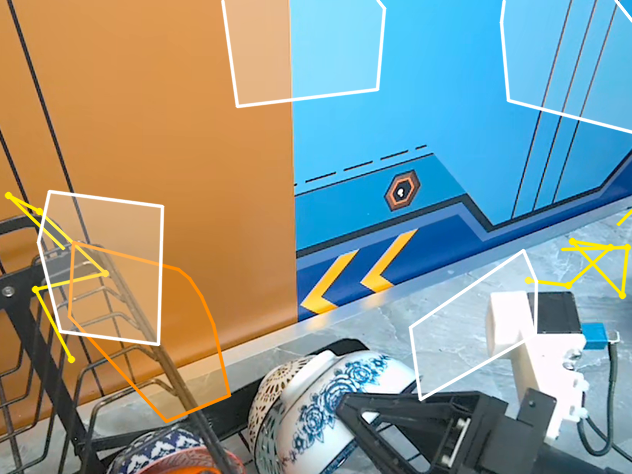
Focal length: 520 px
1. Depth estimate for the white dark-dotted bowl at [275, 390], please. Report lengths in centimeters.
37.9 centimeters
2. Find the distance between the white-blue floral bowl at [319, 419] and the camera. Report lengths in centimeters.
30.3 centimeters
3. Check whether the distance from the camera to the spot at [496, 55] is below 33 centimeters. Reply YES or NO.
NO
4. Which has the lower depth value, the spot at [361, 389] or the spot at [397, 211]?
the spot at [361, 389]
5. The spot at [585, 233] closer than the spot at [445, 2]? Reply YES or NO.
NO
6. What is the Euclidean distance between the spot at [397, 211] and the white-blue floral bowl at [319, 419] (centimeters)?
35.3 centimeters
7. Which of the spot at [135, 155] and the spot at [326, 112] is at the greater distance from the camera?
the spot at [326, 112]
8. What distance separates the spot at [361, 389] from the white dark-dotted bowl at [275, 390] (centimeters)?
9.5 centimeters
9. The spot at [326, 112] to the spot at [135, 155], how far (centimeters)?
18.2 centimeters
